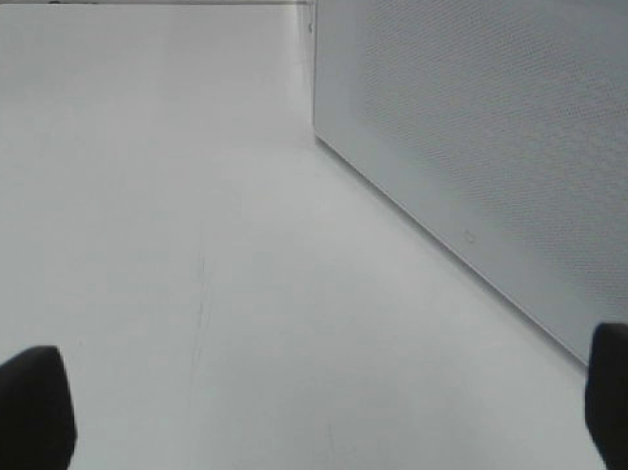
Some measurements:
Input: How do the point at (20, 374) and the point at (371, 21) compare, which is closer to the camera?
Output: The point at (20, 374).
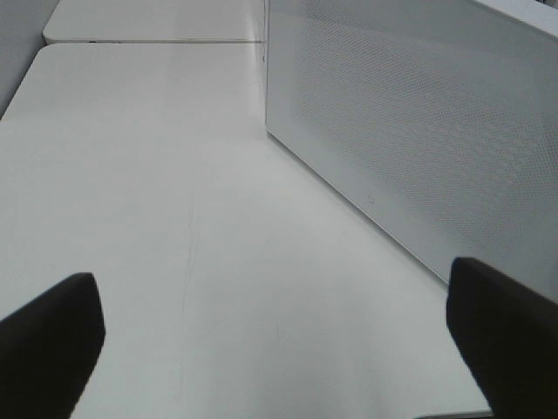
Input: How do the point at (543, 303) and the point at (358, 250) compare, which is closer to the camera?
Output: The point at (543, 303).
